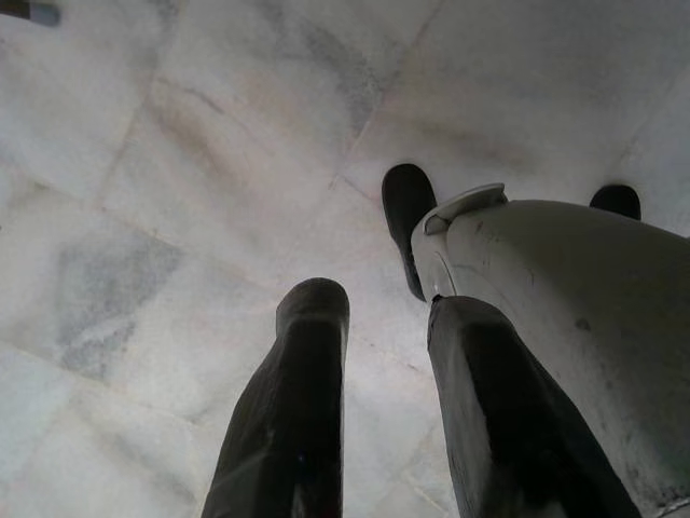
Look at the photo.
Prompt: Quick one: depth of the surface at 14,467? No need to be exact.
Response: Around 72 cm.

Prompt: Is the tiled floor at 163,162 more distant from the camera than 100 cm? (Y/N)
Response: N

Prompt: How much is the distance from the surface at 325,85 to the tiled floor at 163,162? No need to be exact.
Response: I get 25 cm.

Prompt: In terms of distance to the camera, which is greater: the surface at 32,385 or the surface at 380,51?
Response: I'd go with the surface at 32,385.

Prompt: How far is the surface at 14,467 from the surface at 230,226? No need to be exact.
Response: That's roughly 55 cm.

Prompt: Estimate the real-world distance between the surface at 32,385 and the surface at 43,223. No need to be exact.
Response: ~26 cm

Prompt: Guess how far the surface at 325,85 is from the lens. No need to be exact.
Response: That's 59 cm.

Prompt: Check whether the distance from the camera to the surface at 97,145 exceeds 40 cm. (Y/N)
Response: Y

